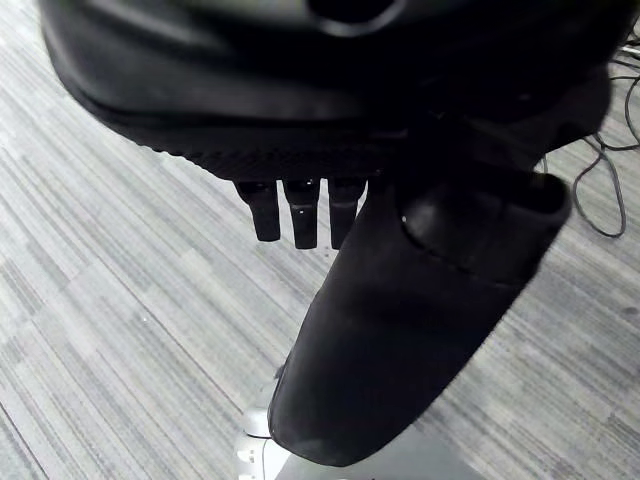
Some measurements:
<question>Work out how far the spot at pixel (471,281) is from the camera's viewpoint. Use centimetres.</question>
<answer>It's about 6.3 cm away.</answer>
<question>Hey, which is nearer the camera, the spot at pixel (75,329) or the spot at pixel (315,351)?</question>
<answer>Going with the spot at pixel (315,351).</answer>
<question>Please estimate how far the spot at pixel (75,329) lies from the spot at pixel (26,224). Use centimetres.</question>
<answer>Roughly 33.6 cm in a straight line.</answer>
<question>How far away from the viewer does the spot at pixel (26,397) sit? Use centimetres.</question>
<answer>Around 61.0 cm.</answer>
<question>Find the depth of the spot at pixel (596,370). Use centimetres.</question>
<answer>Close to 56.4 cm.</answer>
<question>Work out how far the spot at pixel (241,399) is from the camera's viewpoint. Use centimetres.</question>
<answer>It's roughly 59.0 cm from the lens.</answer>
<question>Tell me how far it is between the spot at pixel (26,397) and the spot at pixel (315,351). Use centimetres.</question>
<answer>Estimated: 85.0 cm.</answer>
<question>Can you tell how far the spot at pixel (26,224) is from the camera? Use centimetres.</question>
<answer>About 75.7 cm from the camera.</answer>
